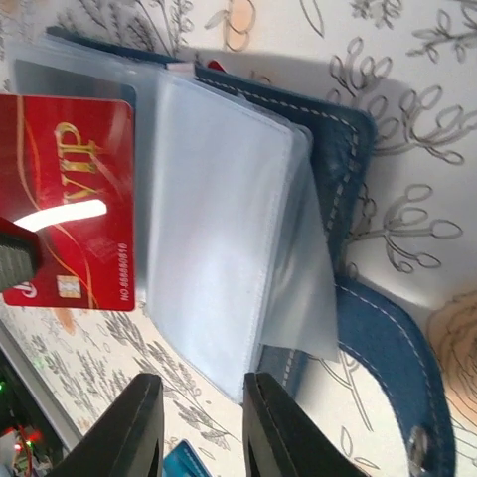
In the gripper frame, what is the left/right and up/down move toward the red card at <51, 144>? left 2.0 in / up 1.6 in
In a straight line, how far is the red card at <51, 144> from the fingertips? 3.6 in
